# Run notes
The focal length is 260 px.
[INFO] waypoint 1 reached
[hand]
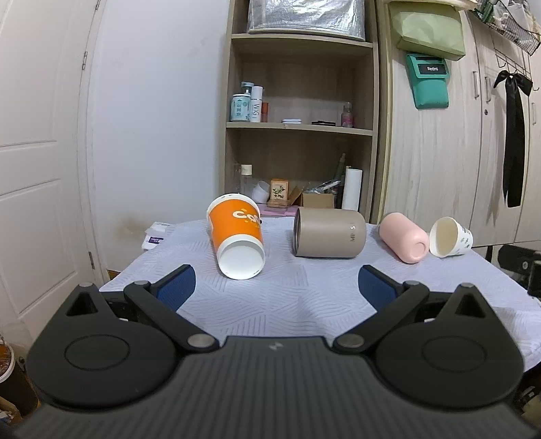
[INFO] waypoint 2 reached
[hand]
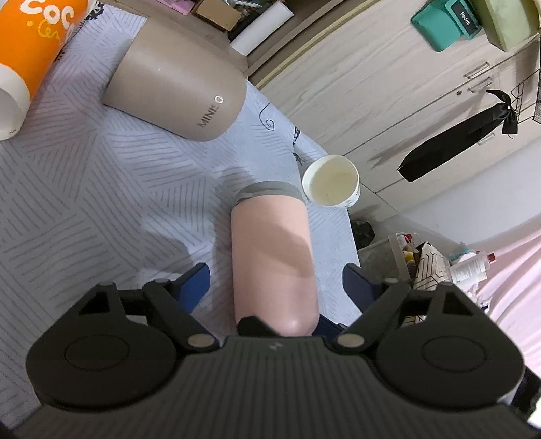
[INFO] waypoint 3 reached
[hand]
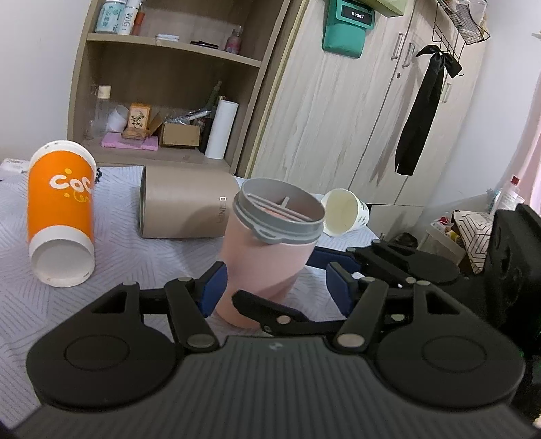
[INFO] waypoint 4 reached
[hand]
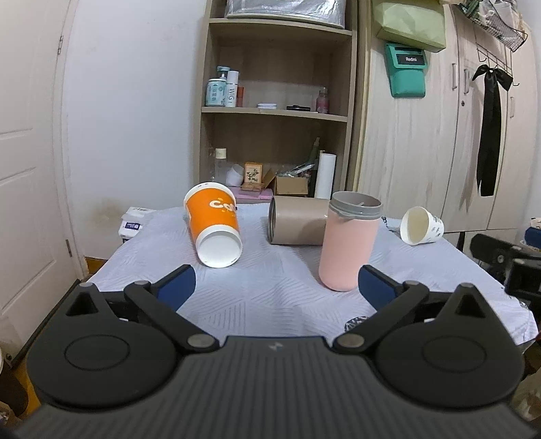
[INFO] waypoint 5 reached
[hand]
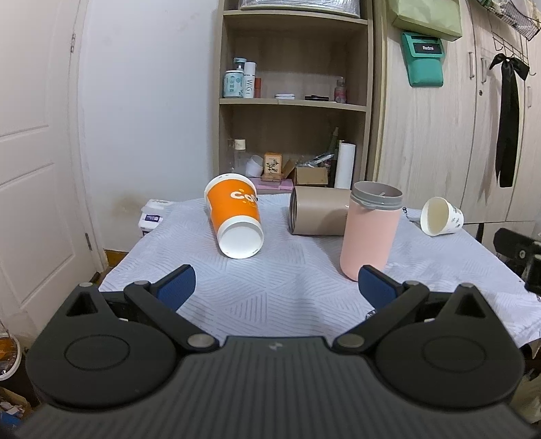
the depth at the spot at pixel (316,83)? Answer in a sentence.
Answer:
The camera is 36.4 inches from the spot at pixel (316,83).
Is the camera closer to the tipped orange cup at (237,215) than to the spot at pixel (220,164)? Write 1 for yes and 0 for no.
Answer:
1
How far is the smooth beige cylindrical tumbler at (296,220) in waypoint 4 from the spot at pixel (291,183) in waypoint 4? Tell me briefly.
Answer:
~22.3 inches
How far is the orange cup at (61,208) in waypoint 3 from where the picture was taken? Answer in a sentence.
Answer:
The orange cup at (61,208) in waypoint 3 sits about 5.9 inches away.
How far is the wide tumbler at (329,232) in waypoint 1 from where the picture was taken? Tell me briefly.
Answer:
About 14.1 inches from the camera.
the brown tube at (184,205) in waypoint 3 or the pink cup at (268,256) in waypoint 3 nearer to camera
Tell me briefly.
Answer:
The pink cup, it seems.
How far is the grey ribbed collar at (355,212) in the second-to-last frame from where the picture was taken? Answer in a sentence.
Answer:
The grey ribbed collar at (355,212) in the second-to-last frame sits about 10.0 inches away.
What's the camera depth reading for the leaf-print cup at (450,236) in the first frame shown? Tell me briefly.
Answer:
Estimated at 14.5 inches.
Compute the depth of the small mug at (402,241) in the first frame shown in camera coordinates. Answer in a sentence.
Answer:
I'd estimate 14.3 inches.
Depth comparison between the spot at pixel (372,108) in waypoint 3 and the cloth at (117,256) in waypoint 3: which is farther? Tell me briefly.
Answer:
Looks like the spot at pixel (372,108) in waypoint 3.
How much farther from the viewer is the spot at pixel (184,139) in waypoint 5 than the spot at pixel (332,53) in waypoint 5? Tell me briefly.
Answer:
About 9.3 inches.
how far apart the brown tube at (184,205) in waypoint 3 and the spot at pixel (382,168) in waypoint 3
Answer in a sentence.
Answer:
I get 34.0 inches.
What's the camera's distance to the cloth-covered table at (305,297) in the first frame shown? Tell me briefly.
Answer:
11.2 inches, roughly.
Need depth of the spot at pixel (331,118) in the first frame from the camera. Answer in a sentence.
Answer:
That's 38.4 inches.
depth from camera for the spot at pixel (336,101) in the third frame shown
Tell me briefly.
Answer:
Estimated at 25.8 inches.
